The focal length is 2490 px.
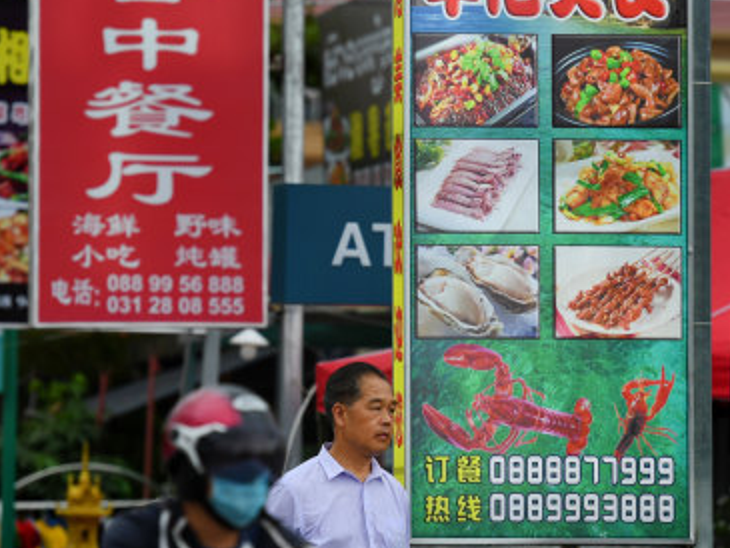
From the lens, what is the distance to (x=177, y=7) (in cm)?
1642

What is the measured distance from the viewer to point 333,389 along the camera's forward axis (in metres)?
9.47

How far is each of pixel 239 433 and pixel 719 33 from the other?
161ft

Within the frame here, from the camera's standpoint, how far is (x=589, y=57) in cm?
1025

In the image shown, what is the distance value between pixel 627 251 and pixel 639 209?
0.18m

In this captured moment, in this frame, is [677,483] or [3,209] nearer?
[677,483]

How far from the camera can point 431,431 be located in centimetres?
1012

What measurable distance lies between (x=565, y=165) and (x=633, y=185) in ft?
0.96

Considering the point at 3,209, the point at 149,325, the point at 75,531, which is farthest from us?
the point at 75,531

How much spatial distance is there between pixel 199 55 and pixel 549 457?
274 inches

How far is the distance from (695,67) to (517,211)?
37.7 inches

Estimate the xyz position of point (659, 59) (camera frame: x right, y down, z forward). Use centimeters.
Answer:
(122, -89, 1032)

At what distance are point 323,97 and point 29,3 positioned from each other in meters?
12.3

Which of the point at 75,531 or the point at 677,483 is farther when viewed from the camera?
the point at 75,531

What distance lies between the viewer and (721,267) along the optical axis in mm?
14085

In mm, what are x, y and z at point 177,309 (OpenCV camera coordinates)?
(-1231, 229, 16309)

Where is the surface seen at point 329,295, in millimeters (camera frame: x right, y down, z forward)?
(-222, 129, 15336)

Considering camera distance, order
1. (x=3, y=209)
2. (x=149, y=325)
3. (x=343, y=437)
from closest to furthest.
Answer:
(x=343, y=437)
(x=149, y=325)
(x=3, y=209)

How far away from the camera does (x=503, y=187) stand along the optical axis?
1015cm

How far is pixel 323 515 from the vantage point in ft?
30.5

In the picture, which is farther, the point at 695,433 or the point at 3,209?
the point at 3,209

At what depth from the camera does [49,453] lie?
40194mm

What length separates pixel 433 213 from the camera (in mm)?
10132
